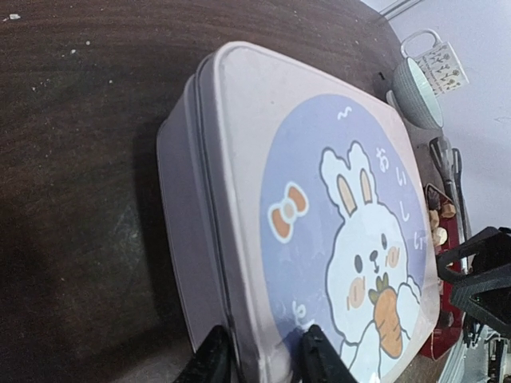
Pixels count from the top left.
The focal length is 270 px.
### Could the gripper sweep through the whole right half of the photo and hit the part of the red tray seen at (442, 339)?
yes

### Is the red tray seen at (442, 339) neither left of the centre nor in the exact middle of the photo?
yes

